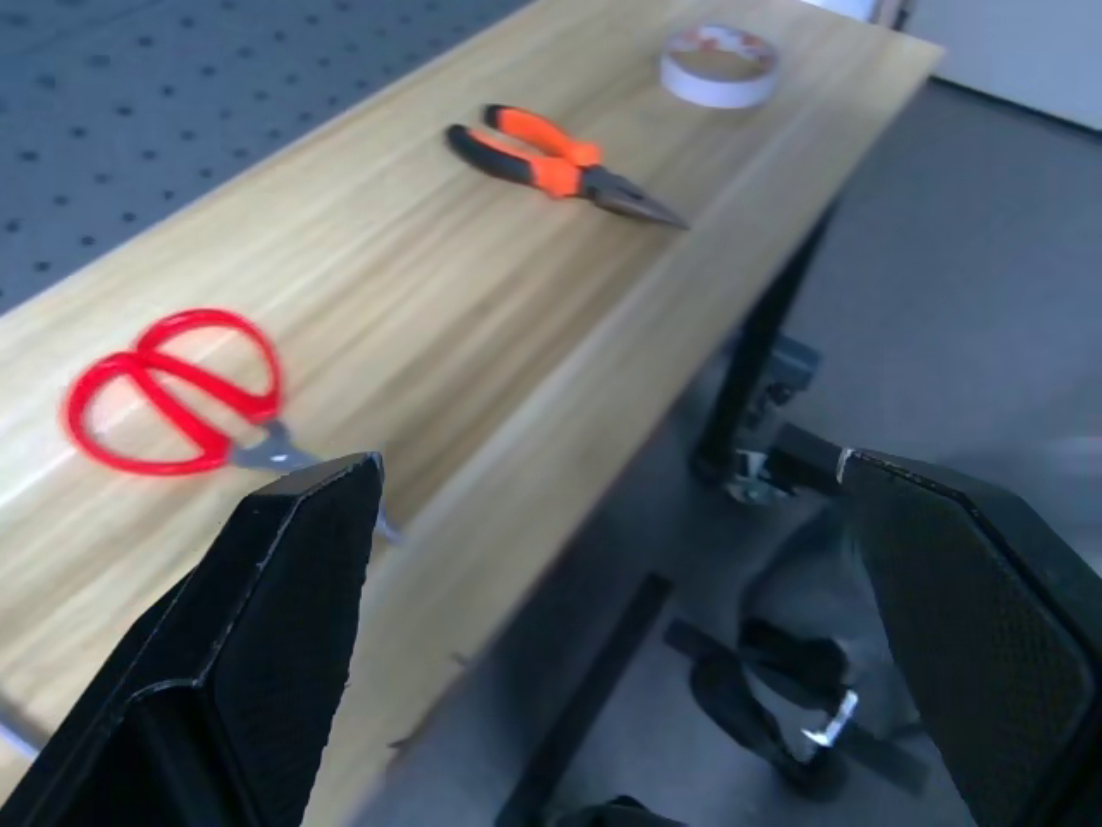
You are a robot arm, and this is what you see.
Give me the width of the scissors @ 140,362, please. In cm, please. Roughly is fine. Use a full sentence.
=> The width of the scissors @ 140,362 is 9 centimetres.
